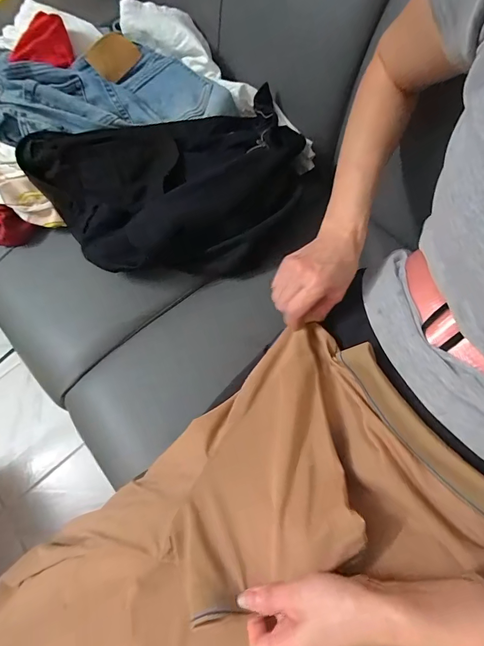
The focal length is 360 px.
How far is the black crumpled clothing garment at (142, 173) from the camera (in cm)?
57.3
